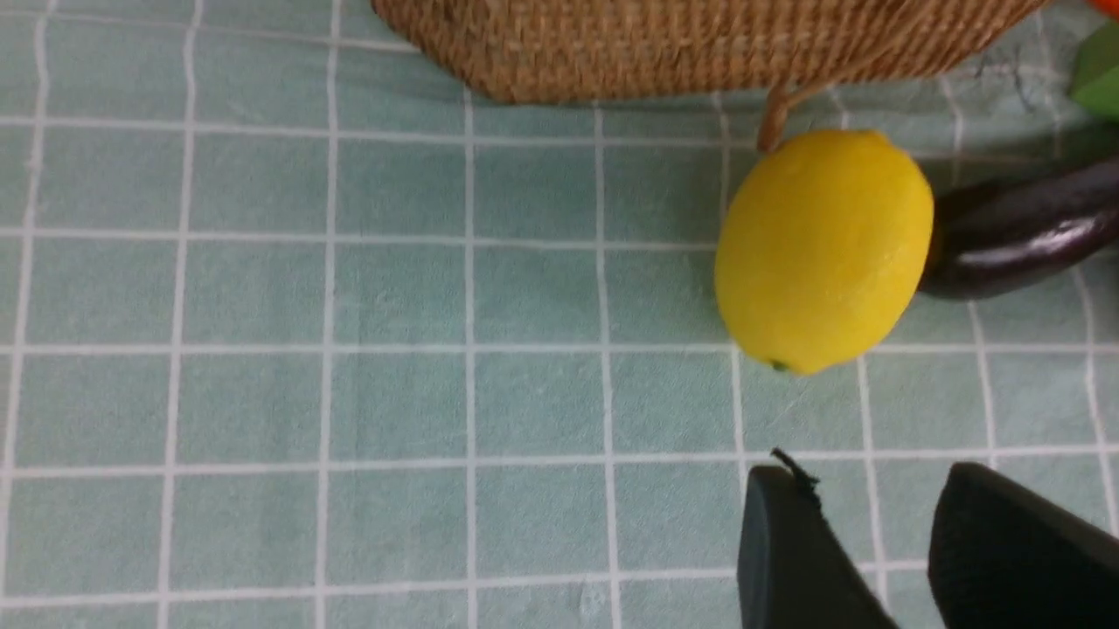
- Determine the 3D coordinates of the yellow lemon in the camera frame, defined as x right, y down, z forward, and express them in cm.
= (7.7, -2.1, 23.5)
